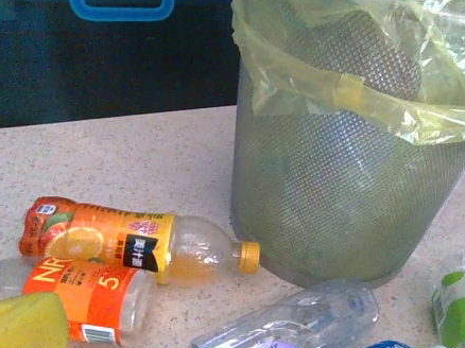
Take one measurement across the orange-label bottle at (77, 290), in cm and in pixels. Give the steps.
True size ~ 5.5 cm
Opposite edges: (71, 338), (82, 261)
Apparent size = sqrt((82 - 71)**2 + (338 - 261)**2) = 78 px
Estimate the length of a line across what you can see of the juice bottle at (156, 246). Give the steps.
True size ~ 20.0 cm
Opposite edges: (24, 228), (258, 261)
Apparent size = sqrt((258 - 24)**2 + (261 - 228)**2) = 236 px
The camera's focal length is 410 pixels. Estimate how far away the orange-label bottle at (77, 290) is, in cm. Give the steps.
Depth = focal length * true size / apparent size = 410 * 5.5 / 78 = 28.9 cm
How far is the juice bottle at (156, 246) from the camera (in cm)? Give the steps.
Depth = focal length * true size / apparent size = 410 * 20.0 / 236 = 34.7 cm
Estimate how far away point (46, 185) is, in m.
0.469
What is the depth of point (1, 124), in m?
0.543
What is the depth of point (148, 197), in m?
0.480
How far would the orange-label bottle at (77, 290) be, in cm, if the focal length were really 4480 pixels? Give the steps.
Depth = focal length * true size / apparent size = 4480 * 5.5 / 78 = 315.9 cm
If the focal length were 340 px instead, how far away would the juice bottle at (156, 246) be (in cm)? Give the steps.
Depth = focal length * true size / apparent size = 340 * 20.0 / 236 = 28.8 cm
